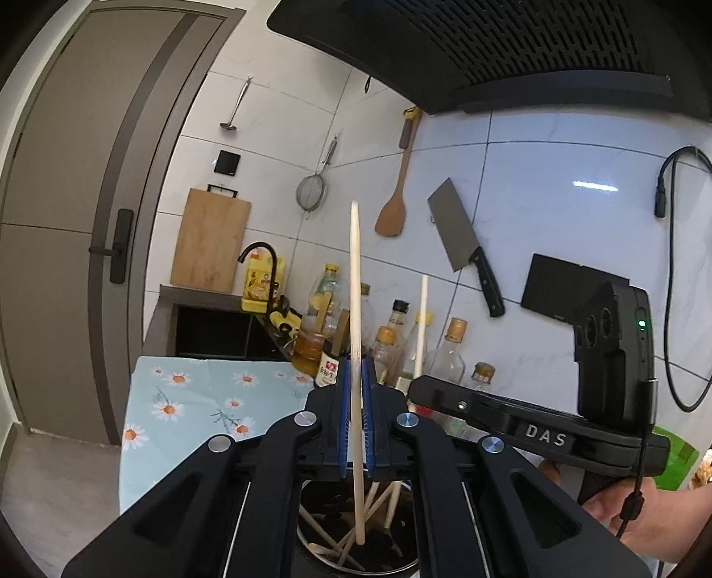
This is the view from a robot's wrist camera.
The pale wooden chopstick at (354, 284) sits 13.3 centimetres from the camera.
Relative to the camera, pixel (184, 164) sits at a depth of 79.1 centimetres.
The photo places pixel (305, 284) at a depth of 99.8 centimetres.
